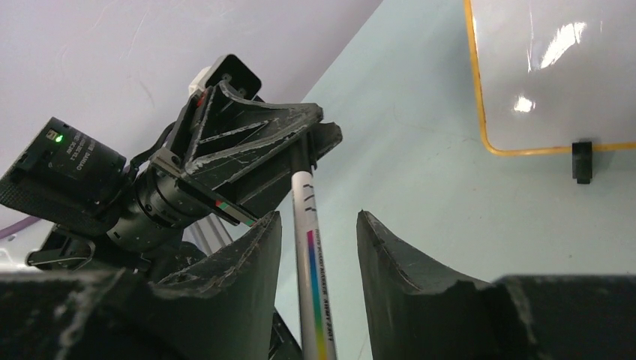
The camera is separated from the marker at (307, 214) by 0.136 m.
The extra depth of pixel (210, 23) over pixel (483, 16) is 0.286 m.
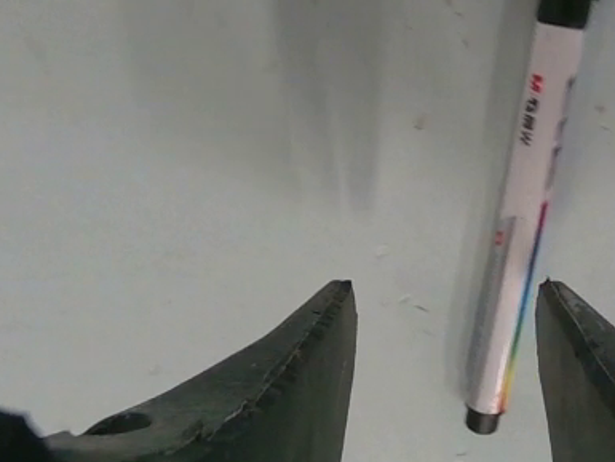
The camera is separated from the black marker at (534, 154) by 0.143 m.
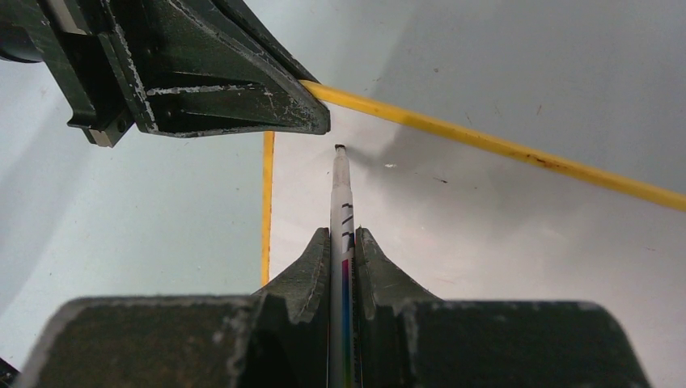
The camera is separated from pixel (329, 274) by 0.113 m.
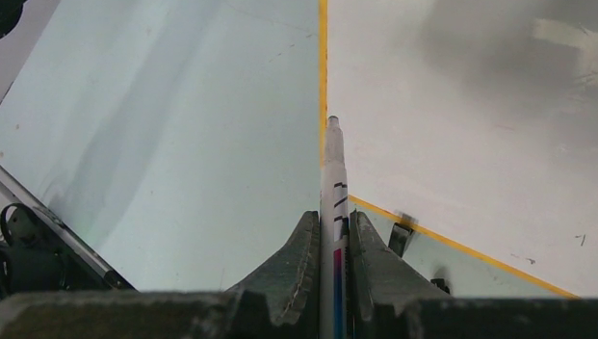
The camera is separated from the white marker at (335, 166) by 0.153 m.
